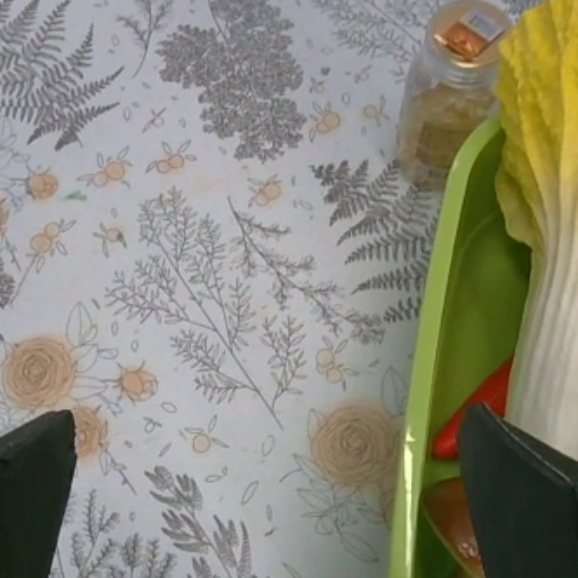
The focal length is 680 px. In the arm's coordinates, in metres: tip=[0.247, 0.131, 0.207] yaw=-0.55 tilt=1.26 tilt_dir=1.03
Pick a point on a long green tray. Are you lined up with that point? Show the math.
Long green tray: pixel (474, 295)
Where the gripper would land if it went straight down: (288, 529)
Gap right in the picture ~ 0.097 m
Gap up in the picture ~ 0.116 m
Picture right, in the arm's axes = (cos(yaw), sin(yaw)) = (cos(-0.55), sin(-0.55)) = (0.853, -0.523)
Picture up, in the arm's axes = (-sin(yaw), cos(yaw)) = (0.523, 0.853)
Move = gap right * picture right + gap up * picture up = 0.097 * (0.853, -0.523) + 0.116 * (0.523, 0.853) = (0.143, 0.048) m
New position = tip + move = (0.247, 0.131) + (0.143, 0.048) = (0.390, 0.179) m
Distance to move = sqrt(0.143**2 + 0.048**2) = 0.151 m
Lined up (within 0.02 m)? 0.151 >= 0.02, so no
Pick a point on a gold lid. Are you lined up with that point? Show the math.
Gold lid: pixel (471, 28)
Where the gripper would land if it went straight down: (288, 529)
Gap right in the picture ~ 0.086 m
Gap up in the picture ~ 0.206 m
Picture right, in the arm's axes = (cos(yaw), sin(yaw)) = (cos(-0.55), sin(-0.55)) = (0.853, -0.523)
Picture up, in the arm's axes = (-sin(yaw), cos(yaw)) = (0.523, 0.853)
Move = gap right * picture right + gap up * picture up = 0.086 * (0.853, -0.523) + 0.206 * (0.523, 0.853) = (0.181, 0.131) m
New position = tip + move = (0.247, 0.131) + (0.181, 0.131) = (0.428, 0.262) m
Distance to move = sqrt(0.181**2 + 0.131**2) = 0.223 m
Lined up (within 0.02 m)? 0.223 >= 0.02, so no
